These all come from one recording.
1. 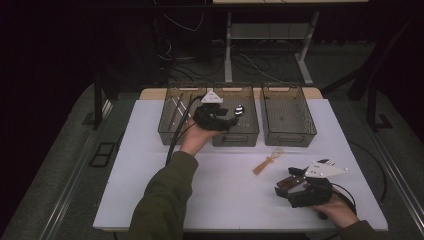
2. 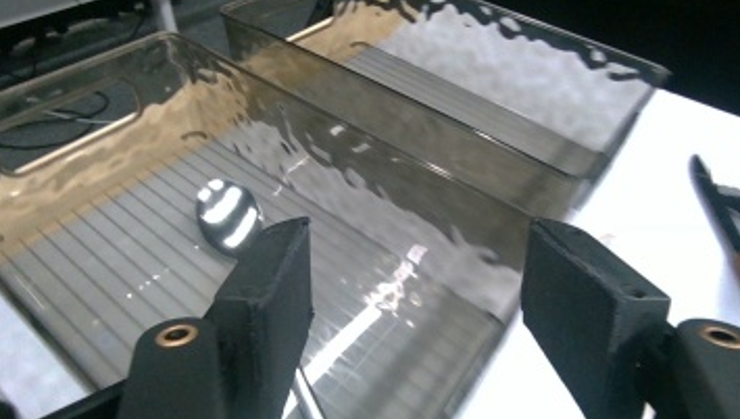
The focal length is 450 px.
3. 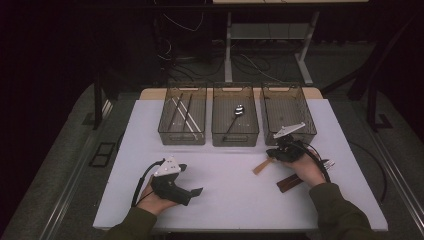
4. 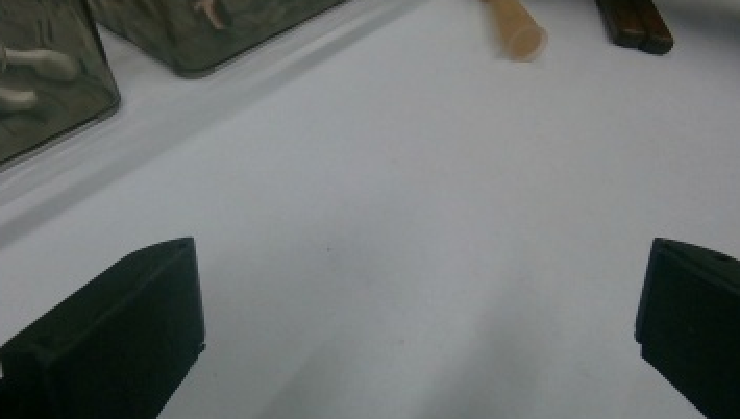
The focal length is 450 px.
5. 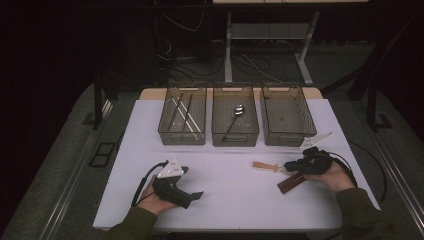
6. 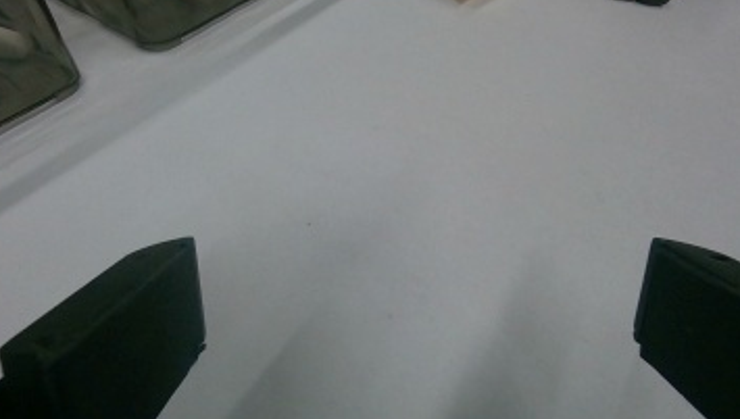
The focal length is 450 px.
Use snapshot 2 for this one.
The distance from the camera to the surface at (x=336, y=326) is 234 mm.
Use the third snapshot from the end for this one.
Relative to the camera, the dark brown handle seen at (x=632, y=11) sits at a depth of 285 mm.
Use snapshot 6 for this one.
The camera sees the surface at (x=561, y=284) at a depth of 140 mm.
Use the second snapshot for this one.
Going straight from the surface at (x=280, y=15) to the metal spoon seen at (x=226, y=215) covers 178 mm.
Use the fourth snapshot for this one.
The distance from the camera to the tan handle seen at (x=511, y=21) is 248 mm.
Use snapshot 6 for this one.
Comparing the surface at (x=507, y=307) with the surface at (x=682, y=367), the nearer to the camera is the surface at (x=682, y=367).
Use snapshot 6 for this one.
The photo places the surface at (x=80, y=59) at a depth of 185 mm.
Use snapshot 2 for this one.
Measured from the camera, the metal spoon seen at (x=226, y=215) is 266 mm away.
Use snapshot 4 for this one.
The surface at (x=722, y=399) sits 69 mm from the camera.
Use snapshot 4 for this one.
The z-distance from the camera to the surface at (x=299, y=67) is 220 mm.
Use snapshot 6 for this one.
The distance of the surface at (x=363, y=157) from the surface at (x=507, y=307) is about 72 mm.
